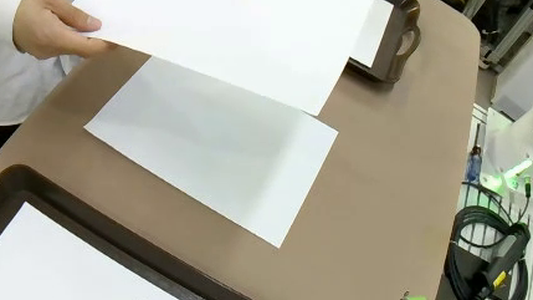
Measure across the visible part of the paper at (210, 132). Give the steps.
Real span ≈ 29.3 cm
Edge pixels: (126, 84), (309, 190)
Apparent span = √((309 - 126)² + (190 - 84)²) = 211 px
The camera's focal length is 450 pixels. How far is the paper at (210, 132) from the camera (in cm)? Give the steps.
Depth = focal length · real span / apparent span = 450 · 29.3 / 211 = 62.5 cm
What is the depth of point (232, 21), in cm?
44.5
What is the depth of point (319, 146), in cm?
63.8
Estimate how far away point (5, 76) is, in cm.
58.4
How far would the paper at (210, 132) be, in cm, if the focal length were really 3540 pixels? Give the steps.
Depth = focal length · real span / apparent span = 3540 · 29.3 / 211 = 491.6 cm
